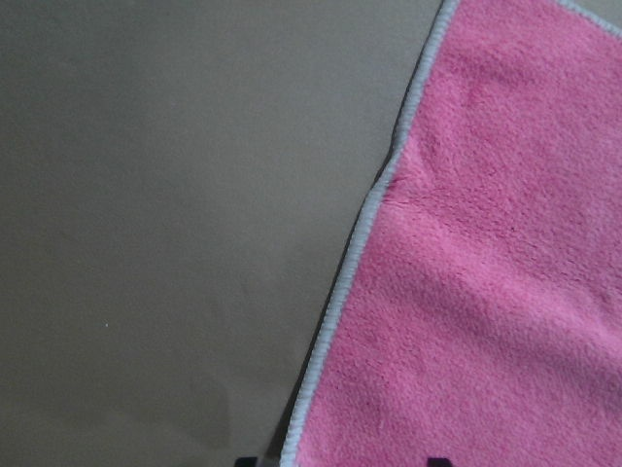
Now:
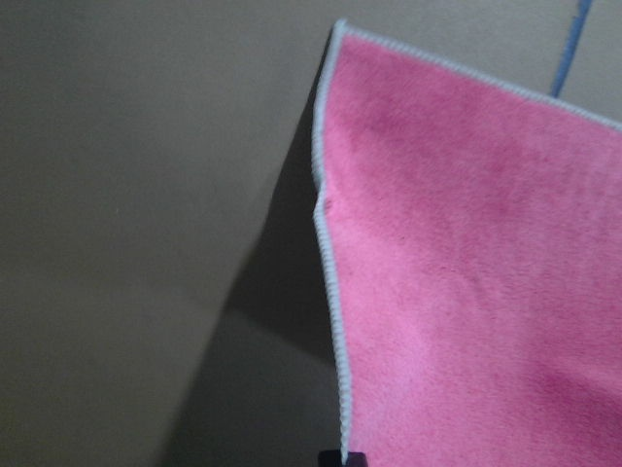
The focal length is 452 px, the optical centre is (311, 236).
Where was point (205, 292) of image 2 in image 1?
[228, 438]
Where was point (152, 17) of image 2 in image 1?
[170, 59]
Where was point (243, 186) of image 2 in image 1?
[285, 286]
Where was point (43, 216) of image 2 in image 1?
[4, 330]
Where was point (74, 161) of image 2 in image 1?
[53, 252]
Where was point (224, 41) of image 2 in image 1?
[266, 92]
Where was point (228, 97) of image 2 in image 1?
[269, 166]
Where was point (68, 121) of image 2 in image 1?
[48, 197]
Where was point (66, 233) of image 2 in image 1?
[35, 354]
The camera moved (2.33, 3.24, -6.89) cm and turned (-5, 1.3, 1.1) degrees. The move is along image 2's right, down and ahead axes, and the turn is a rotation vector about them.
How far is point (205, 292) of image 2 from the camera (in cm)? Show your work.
Match in image 1: (228, 438)
Lens distortion: small
With the camera's turn undone = (228, 438) rotated by (5, -1.3, -1.1) degrees = (224, 395)
Shift in y = 395 − 292 = 103 px
Pixels from centre = 395 − 236 = 159 px
Depth = (focal length × move down − pixels from centre × move ahead) / shift = (452 × 3.24 − 159 × (-6.89)) / 103 = (1464.48 − (-1095.51)) / 103 = 2559.99 / 103 = 24.9 cm
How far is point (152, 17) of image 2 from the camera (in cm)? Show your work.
Match in image 1: (170, 59)
Lens distortion: small
With the camera's turn undone = (170, 59) rotated by (5, -1.3, -1.1) degrees = (149, 13)
Shift in y = 13 − 17 = -4 px, too small to triangulate
Depth by eye ≈ 23.9 cm
